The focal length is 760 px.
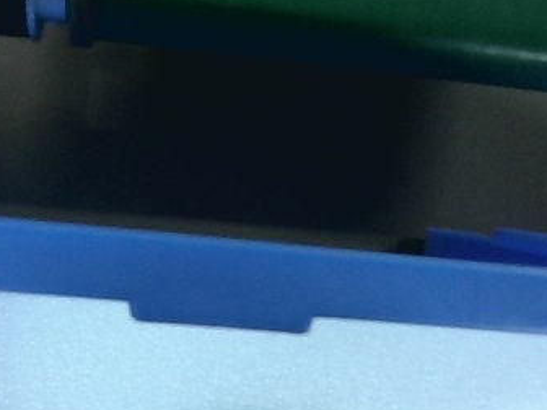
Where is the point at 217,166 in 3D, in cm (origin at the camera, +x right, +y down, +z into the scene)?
(-1.9, -1.3, 26.1)

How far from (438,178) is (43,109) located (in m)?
0.14

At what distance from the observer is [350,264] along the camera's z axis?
12.6 centimetres

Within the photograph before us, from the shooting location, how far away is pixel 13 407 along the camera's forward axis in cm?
22.7

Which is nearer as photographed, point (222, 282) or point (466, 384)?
point (222, 282)

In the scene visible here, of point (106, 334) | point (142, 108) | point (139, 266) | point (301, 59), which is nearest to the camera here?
point (139, 266)

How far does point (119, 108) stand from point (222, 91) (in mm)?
35

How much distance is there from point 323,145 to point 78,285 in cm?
16.0

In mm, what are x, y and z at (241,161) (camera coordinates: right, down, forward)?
(-11, -15, 262)

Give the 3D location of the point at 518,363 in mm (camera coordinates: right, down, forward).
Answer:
(83, 54, 258)

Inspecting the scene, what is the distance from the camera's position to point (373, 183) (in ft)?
0.89

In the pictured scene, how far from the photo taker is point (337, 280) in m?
0.13

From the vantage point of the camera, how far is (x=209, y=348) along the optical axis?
240 millimetres

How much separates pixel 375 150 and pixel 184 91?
0.07 m

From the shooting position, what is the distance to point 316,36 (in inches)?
7.71

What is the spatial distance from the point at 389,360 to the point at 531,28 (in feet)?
0.36

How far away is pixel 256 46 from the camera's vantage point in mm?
196

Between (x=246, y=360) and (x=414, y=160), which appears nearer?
(x=246, y=360)

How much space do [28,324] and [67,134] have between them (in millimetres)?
65

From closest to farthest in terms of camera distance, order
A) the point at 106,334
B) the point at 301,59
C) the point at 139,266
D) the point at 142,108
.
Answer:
the point at 139,266 < the point at 301,59 < the point at 106,334 < the point at 142,108

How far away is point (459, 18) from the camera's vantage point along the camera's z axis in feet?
0.66

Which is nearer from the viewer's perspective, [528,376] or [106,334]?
[106,334]

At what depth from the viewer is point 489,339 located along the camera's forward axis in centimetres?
25.7
